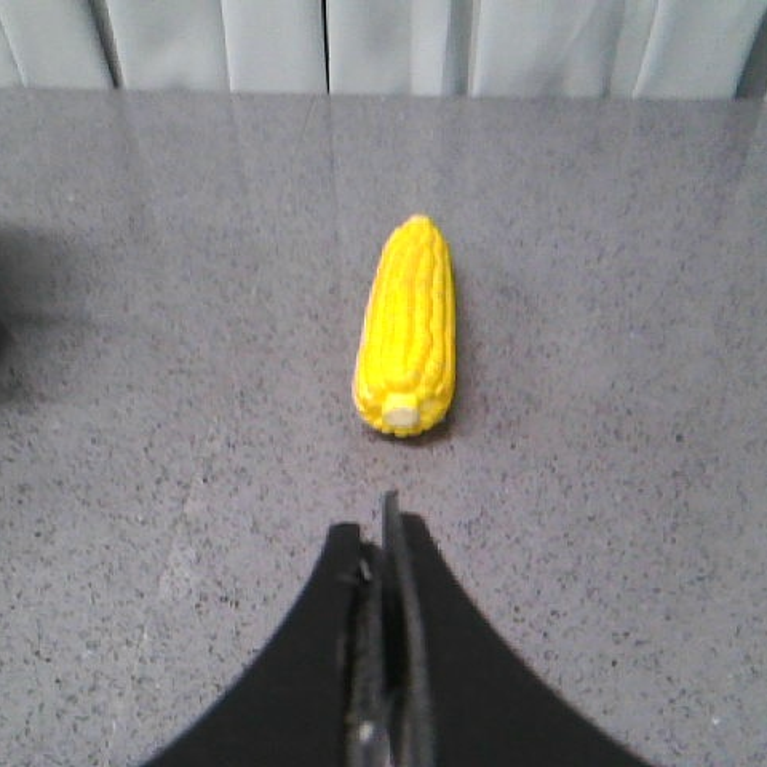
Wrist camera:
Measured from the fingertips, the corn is 10.1 inches away.
